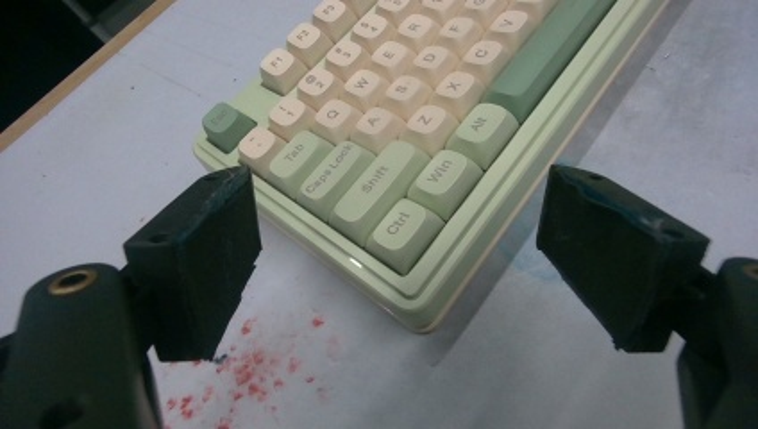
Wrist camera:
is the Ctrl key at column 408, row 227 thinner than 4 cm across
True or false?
true

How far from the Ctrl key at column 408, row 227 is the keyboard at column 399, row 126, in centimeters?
4.7 cm

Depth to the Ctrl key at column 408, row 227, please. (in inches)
4.9 in

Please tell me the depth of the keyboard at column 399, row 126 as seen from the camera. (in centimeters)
15.2 cm

